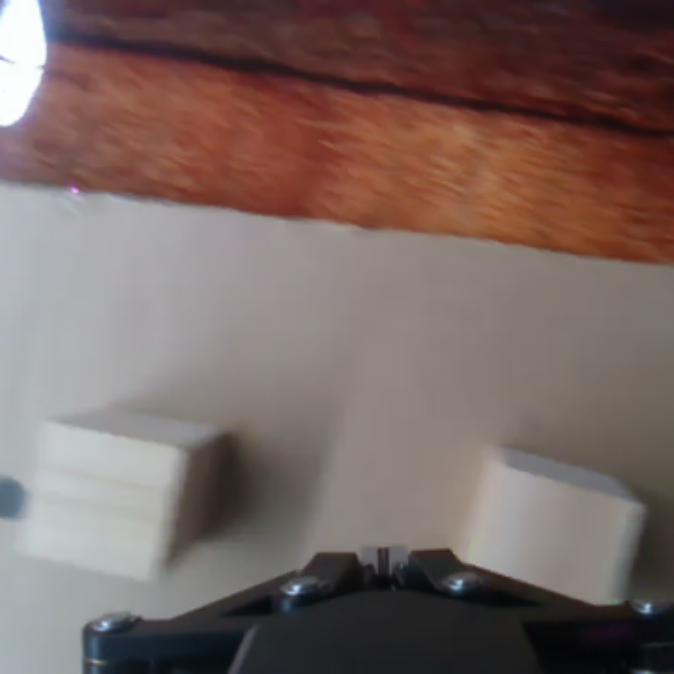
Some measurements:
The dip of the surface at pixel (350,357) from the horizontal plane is 1 degree.
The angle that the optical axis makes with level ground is 81 degrees.
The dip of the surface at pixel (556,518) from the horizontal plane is 2 degrees.
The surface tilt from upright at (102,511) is 88 degrees.
